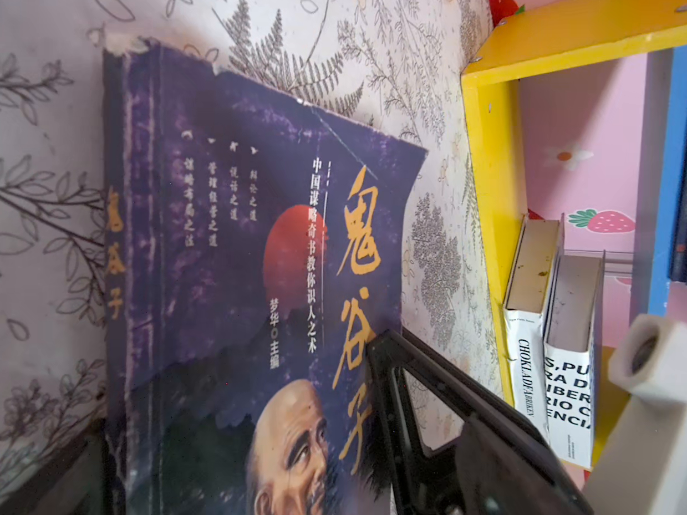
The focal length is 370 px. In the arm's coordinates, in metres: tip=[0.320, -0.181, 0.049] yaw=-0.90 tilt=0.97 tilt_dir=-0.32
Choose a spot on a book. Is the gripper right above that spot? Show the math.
Book: pixel (232, 252)
Spot straight below the gripper: (227, 417)
Gap right in the picture ≈ 0.001 m
Gap up in the picture ≈ 0.044 m
Picture right, in the arm's axes = (cos(yaw), sin(yaw)) = (cos(-0.90), sin(-0.90)) = (0.622, -0.783)
Picture up, in the arm's axes = (-sin(yaw), cos(yaw)) = (0.783, 0.622)
Move = gap right * picture right + gap up * picture up = 0.001 * (0.622, -0.783) + 0.044 * (0.783, 0.622) = (0.035, 0.027) m
Target = tip + move = (0.320, -0.181) + (0.035, 0.027) = (0.355, -0.154) m
Length of the move = sqrt(0.035^2 + 0.027^2) = 0.044 m
Lined up (within 0.02 m)? 0.044 >= 0.02, so no
